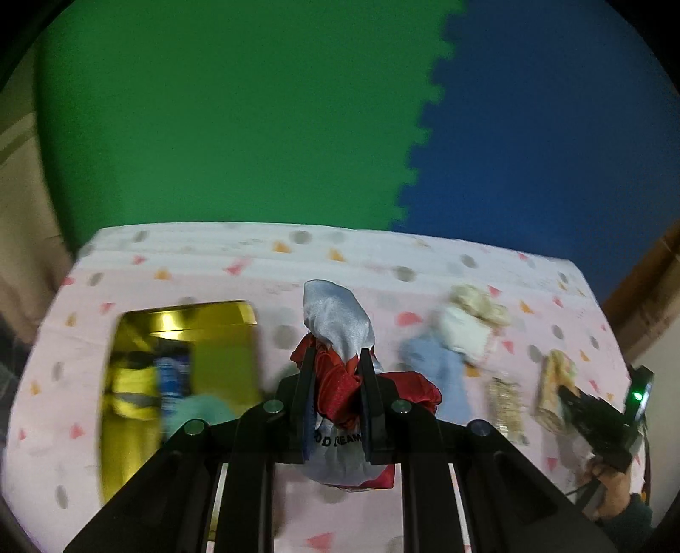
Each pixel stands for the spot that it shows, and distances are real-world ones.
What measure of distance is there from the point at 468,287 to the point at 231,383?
0.332 metres

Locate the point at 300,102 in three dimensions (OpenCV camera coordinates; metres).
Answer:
(-0.052, -0.258, 0.294)

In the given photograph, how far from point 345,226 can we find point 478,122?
29.2 cm

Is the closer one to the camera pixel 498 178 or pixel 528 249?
pixel 498 178

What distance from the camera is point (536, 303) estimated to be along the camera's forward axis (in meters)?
0.385

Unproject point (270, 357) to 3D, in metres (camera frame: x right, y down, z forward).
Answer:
(-0.076, 0.077, 0.281)

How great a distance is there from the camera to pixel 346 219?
440mm

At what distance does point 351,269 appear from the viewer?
38.1cm

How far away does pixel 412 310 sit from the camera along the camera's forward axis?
0.347 m

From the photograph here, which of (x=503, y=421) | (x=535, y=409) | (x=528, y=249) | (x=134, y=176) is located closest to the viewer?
(x=503, y=421)

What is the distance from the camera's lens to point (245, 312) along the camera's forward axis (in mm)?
260

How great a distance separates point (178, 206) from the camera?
0.394 metres

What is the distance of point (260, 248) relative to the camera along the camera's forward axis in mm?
389

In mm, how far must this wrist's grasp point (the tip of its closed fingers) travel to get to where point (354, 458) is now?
54

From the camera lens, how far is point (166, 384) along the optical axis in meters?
0.209

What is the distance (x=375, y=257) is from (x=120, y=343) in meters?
0.376

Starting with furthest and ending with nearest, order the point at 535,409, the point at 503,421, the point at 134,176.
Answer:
the point at 134,176, the point at 535,409, the point at 503,421

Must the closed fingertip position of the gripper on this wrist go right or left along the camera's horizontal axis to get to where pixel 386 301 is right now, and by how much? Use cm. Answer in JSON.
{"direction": "right", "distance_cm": 6.5}

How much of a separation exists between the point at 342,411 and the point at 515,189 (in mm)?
494

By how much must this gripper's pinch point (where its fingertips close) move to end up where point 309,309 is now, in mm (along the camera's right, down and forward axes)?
(-14, -25, 0)

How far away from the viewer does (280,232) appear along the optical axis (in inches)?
16.43

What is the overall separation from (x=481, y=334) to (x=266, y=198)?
1.244ft

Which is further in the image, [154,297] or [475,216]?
[475,216]

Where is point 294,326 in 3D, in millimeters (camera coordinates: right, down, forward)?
(-53, 45, 311)

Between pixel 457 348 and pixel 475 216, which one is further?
pixel 475 216

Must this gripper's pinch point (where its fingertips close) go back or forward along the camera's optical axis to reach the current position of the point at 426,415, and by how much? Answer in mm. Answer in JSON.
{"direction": "back", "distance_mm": 58}
